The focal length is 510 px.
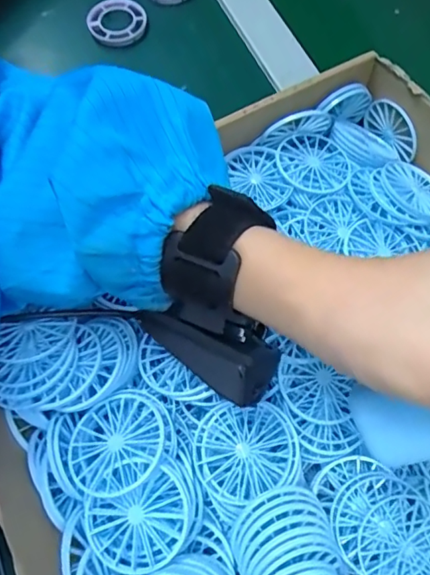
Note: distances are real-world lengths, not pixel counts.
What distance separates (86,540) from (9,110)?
0.684 ft

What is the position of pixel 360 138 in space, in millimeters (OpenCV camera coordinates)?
(103, -106, 354)

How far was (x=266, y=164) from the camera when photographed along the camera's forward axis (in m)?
0.342

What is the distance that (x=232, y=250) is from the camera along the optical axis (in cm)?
20.6

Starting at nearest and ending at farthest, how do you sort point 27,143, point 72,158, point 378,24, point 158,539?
point 72,158 < point 27,143 < point 158,539 < point 378,24

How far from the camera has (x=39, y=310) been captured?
0.272 metres

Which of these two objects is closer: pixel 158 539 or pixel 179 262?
pixel 179 262

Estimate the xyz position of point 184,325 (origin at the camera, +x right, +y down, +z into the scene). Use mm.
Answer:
(-14, 18, 247)

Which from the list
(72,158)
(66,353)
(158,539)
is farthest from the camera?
(66,353)

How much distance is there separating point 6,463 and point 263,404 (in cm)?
15.5

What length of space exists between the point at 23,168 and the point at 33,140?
0.014 metres

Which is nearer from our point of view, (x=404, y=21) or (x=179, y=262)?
(x=179, y=262)

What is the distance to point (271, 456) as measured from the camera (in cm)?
27.6

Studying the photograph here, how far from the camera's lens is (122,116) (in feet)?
0.699

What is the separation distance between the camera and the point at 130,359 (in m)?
0.288

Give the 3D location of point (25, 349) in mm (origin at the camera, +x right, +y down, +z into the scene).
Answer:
(-104, 34, 288)

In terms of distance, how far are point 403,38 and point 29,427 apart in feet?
2.987

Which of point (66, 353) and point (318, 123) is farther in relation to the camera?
point (318, 123)

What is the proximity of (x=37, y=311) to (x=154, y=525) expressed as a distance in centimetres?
12.1

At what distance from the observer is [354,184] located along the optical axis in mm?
335

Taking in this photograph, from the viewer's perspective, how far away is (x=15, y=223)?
22.2cm

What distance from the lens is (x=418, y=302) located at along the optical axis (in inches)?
6.70

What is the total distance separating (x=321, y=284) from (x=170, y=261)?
66 millimetres
